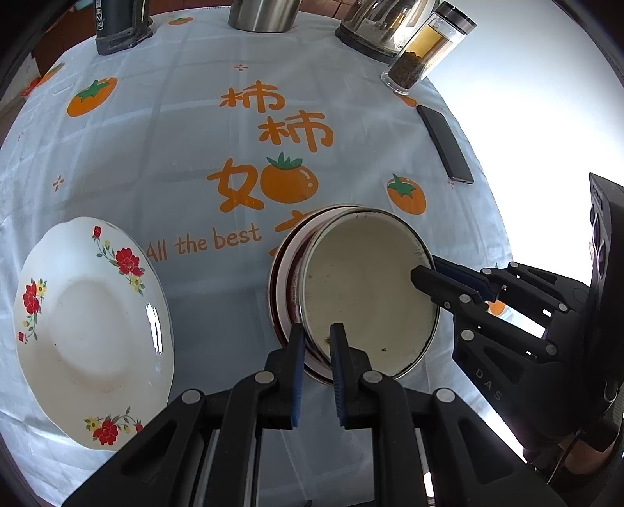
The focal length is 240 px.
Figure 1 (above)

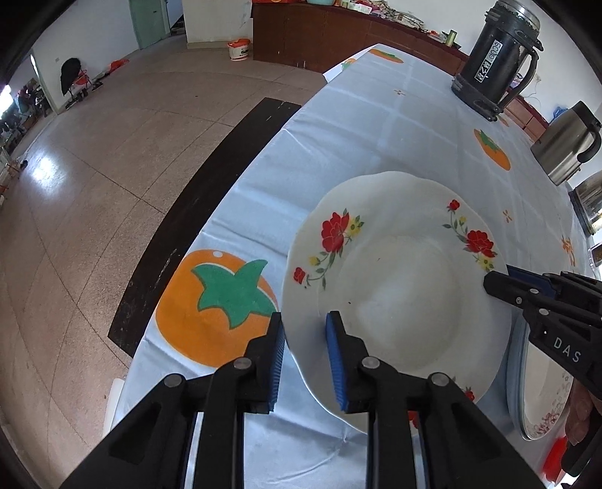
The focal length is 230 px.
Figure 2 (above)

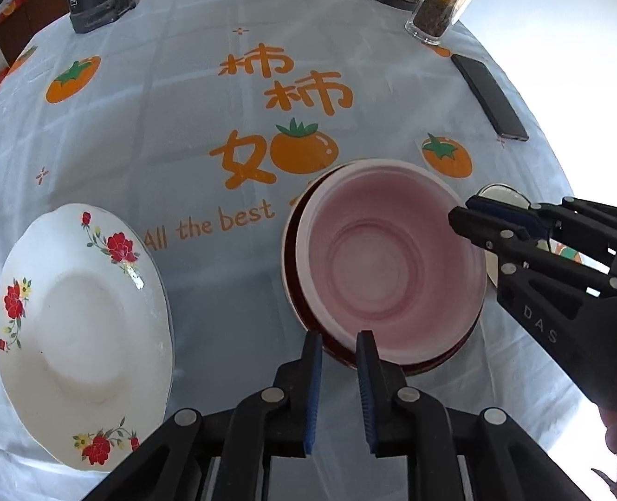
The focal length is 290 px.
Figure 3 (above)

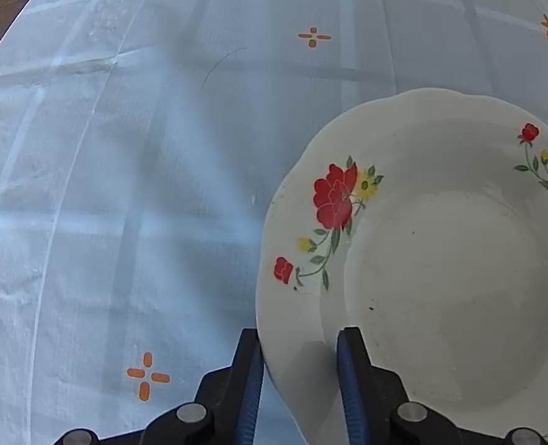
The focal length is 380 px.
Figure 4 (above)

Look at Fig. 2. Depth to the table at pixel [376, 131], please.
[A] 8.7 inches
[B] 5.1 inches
A
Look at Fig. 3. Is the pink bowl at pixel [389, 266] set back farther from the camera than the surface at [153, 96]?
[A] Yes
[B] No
B
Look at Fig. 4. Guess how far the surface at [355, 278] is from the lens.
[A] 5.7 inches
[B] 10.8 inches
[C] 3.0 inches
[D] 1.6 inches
A
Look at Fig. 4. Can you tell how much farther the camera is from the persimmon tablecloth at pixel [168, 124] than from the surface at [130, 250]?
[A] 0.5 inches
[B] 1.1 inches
B
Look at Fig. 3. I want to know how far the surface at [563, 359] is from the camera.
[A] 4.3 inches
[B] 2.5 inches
B
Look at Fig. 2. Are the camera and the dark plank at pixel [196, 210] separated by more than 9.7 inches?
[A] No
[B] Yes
B
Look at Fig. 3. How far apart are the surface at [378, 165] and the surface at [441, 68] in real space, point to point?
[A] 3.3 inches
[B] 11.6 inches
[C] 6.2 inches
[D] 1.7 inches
B
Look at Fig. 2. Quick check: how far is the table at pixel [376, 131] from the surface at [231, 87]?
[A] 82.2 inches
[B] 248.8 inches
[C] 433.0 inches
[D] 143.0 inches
A
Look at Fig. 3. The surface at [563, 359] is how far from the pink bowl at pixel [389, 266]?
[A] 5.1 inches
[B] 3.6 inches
A
